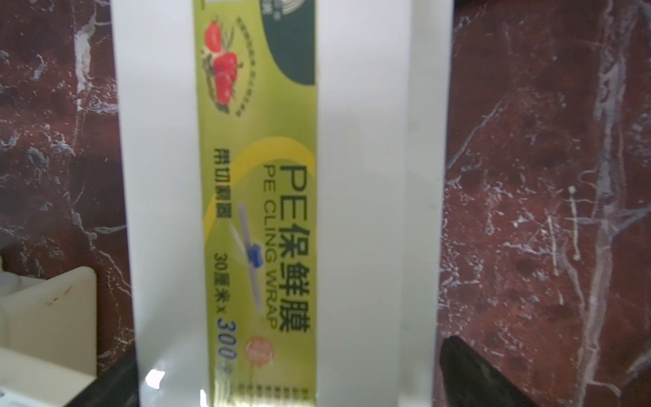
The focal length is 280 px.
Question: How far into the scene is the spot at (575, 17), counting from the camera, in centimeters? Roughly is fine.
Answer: The spot at (575, 17) sits about 15 centimeters away.

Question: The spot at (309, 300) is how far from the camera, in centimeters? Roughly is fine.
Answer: Its depth is about 8 centimeters.

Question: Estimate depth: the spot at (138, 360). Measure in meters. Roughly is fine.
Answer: The camera is 0.08 meters from the spot at (138, 360).

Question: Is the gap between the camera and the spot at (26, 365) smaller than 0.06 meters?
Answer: No.

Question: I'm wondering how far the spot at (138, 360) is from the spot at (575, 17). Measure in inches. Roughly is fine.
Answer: roughly 9 inches

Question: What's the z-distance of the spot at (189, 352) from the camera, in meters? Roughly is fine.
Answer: 0.08 meters, roughly.

